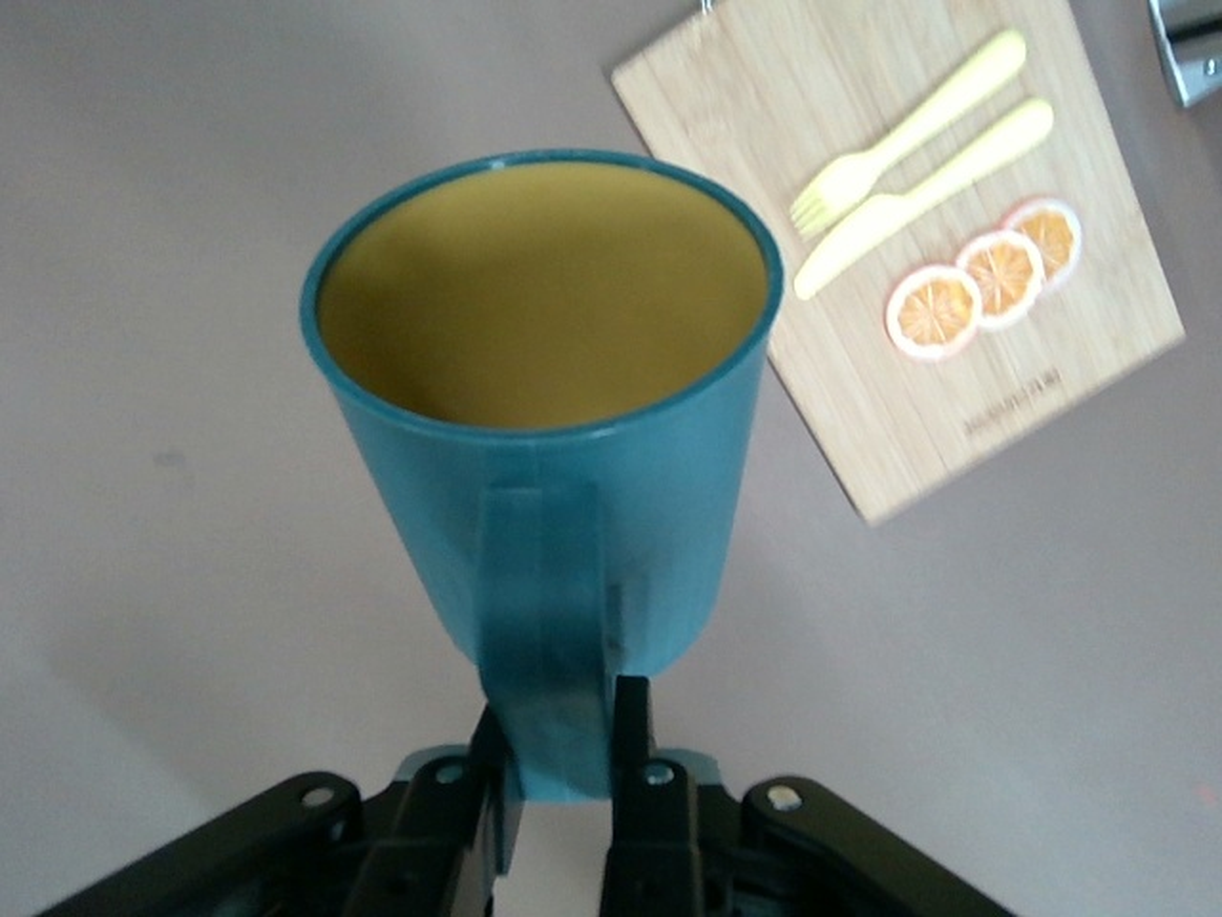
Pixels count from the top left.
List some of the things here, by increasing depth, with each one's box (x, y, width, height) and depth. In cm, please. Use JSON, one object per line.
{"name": "wooden cutting board", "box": [613, 0, 571, 522], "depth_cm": 41.4}
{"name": "yellow knife", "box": [794, 99, 260, 201], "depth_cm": 42.5}
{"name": "orange slice", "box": [1002, 197, 81, 95], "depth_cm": 44.7}
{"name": "orange slice", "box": [955, 229, 89, 102], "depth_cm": 45.1}
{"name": "orange slice", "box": [886, 264, 97, 97], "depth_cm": 45.8}

